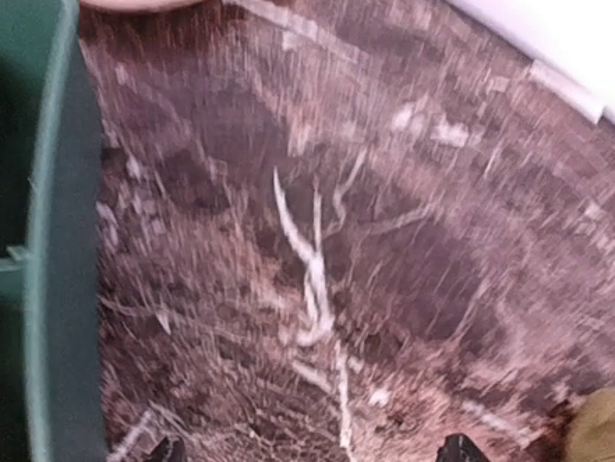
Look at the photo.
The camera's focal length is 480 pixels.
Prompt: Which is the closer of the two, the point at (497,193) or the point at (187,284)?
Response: point at (187,284)

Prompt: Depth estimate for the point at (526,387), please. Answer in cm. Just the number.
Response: 20.8

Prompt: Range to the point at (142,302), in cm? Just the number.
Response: 20.2

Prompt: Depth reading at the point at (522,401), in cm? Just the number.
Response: 20.6

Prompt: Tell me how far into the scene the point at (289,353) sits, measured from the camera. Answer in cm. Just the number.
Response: 20.3

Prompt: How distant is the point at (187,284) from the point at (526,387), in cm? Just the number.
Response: 16.9

